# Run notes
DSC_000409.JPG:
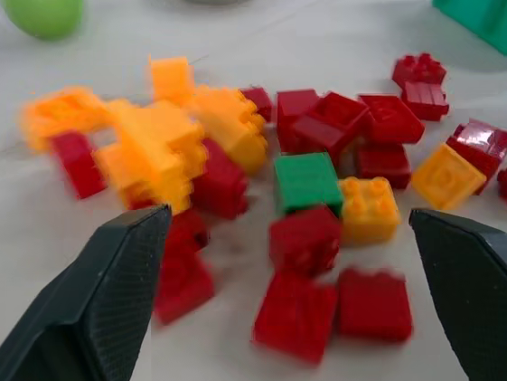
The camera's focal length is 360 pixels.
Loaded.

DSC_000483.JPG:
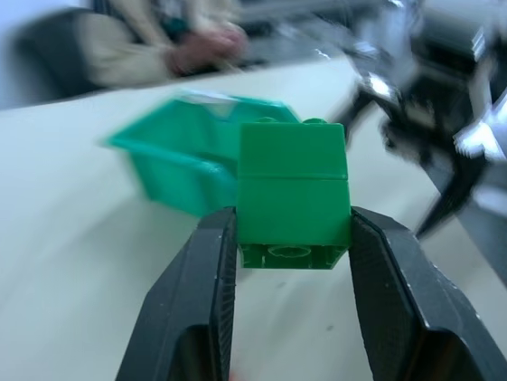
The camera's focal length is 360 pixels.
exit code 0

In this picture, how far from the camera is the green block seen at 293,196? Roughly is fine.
roughly 10 cm
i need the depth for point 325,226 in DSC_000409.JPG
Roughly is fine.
roughly 17 cm
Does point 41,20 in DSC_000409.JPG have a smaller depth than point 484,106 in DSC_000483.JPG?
no
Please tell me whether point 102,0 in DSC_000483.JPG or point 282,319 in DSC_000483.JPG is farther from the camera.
point 102,0 in DSC_000483.JPG
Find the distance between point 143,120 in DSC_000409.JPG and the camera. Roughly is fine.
roughly 20 cm
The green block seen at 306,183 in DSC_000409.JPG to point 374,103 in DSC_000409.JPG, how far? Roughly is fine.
roughly 9 cm
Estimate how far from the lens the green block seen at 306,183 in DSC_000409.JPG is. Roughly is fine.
roughly 19 cm
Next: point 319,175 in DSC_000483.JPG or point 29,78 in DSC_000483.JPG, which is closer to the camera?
point 319,175 in DSC_000483.JPG
